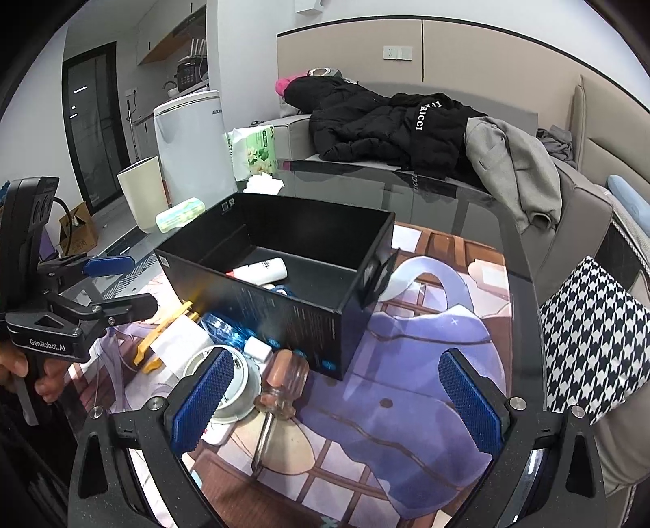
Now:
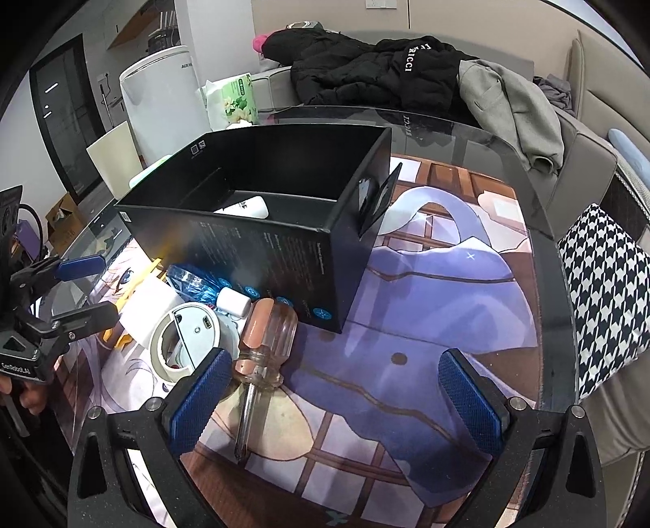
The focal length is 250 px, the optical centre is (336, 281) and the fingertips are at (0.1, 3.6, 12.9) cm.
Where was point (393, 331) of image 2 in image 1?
[384, 381]
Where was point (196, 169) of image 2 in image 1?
[225, 223]
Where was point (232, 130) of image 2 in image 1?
[259, 194]
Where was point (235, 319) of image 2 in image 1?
[257, 362]
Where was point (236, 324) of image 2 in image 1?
[257, 366]
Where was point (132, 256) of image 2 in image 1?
[159, 290]
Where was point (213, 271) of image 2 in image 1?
[241, 322]
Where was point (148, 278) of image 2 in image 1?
[181, 317]
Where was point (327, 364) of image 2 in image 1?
[329, 403]
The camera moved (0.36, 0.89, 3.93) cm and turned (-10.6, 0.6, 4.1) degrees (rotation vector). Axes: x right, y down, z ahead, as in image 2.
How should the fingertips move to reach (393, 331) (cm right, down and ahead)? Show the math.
Match in image 1: (384, 381)
Lens distortion: small
Corrected for the turn = (384, 381) rotated by (10.6, -0.6, -4.1) degrees = (384, 327)
Parallax in x = 384 - 393 = -9 px, too small to triangulate
Depth ≈ 13.6 cm
Right of the camera = (x - centre x) * depth / focal length = (393 - 336) * 13.6 / 250 = 3.1 cm
Down from the camera = (y - centre y) * depth / focal length = (331 - 281) * 13.6 / 250 = 2.7 cm
From the fingertips = (right, down, depth) - fingertips = (3.1, 2.7, 13.6) - (0.1, 3.6, 12.9) = (3.0, -0.9, 0.7) cm
Is that point where the fingertips would close? maybe
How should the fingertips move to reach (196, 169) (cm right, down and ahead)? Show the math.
Match in image 1: (225, 223)
Lens distortion: too large to triangulate
Depth ≈ 19.1 cm
Right of the camera ≈ -13.3 cm
Down from the camera ≈ -10.7 cm
From the fingertips = (right, down, depth) - fingertips = (-13.3, -10.7, 19.1) - (0.1, 3.6, 12.9) = (-13.4, -14.3, 6.2) cm
Is that point where the fingertips would close? no
